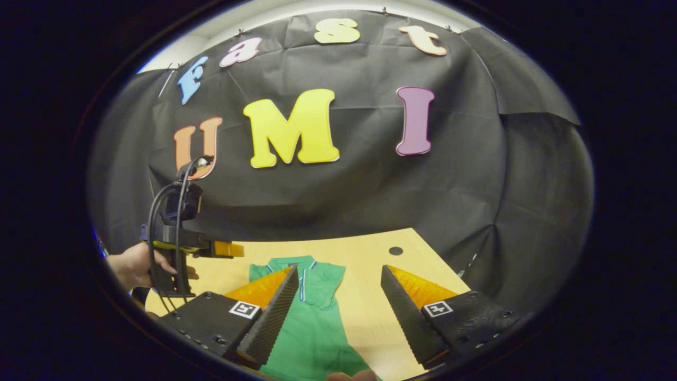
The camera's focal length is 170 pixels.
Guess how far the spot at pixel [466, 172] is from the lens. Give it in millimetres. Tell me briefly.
The camera is 565 mm from the spot at pixel [466, 172].
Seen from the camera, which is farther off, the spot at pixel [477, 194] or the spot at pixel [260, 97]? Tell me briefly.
The farther one is the spot at pixel [477, 194].
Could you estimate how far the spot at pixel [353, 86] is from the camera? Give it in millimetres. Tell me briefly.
I'd estimate 465 mm.
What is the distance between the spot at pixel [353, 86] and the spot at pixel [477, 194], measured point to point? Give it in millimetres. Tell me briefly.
approx 690 mm
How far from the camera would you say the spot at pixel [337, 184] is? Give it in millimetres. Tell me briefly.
Maybe 619 mm.
